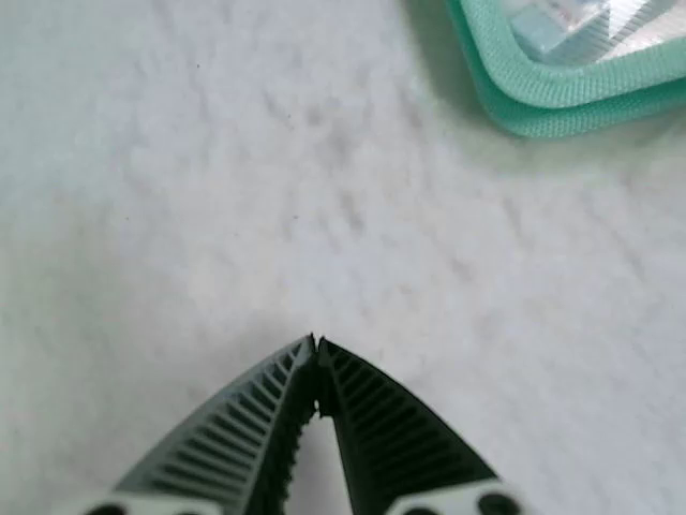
- How far into the scene is point [631, 499], counting from the camera?
- approx. 0.136 m
- How long would a straight line from point [133, 40] to point [208, 203] be?
- approx. 0.075 m
- depth of point [208, 203]
- approx. 0.174 m
- How far are point [170, 191] and point [313, 171] from each other?
- approx. 0.053 m
- camera to point [133, 40] distance pls
- approx. 0.190 m
- Say the depth of point [200, 216].
- approx. 0.173 m
- Length of the straight line joining point [200, 216] and point [160, 201]?
- approx. 0.017 m
